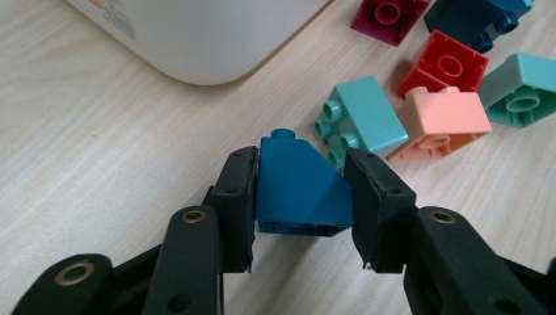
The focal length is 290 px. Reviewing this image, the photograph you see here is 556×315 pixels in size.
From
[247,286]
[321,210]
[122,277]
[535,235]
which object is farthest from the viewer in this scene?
[535,235]

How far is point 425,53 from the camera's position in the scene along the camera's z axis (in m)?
0.154

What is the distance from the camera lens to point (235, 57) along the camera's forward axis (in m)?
0.121

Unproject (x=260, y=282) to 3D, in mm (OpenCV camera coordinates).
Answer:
(-7, 51, 115)

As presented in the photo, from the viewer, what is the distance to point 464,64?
0.151 meters

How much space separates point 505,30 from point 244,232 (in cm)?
18.1

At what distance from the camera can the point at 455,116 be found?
118 mm

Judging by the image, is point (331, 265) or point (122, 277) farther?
point (331, 265)

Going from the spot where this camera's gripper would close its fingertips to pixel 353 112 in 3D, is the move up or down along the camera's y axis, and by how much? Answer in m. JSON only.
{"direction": "up", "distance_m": 0.025}

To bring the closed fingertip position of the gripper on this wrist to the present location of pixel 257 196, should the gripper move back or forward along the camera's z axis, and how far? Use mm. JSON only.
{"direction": "back", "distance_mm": 20}

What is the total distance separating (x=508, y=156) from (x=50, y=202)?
0.222m

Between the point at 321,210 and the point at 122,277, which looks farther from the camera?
the point at 321,210

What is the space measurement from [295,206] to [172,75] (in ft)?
0.276

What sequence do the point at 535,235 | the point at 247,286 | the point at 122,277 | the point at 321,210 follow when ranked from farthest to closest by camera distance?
the point at 535,235, the point at 247,286, the point at 321,210, the point at 122,277

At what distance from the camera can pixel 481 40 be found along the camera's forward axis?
16.6 centimetres

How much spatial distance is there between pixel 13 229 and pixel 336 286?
131 millimetres

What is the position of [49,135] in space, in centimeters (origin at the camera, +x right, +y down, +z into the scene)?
(-10.3, -1.0, 12.7)

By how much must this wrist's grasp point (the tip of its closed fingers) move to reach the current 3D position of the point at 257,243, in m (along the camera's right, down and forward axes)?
(-0.018, 0.029, 0.007)

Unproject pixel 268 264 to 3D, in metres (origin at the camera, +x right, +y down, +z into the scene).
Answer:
(-0.004, 0.044, 0.118)

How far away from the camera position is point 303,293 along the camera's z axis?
0.379ft

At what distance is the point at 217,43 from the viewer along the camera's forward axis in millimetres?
109

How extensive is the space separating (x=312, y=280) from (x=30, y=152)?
0.437 ft

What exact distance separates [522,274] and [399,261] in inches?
1.01

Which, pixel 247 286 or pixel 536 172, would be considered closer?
pixel 247 286

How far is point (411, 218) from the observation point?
0.073 m

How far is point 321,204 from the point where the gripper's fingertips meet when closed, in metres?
0.024

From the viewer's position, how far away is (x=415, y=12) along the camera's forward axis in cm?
15.1
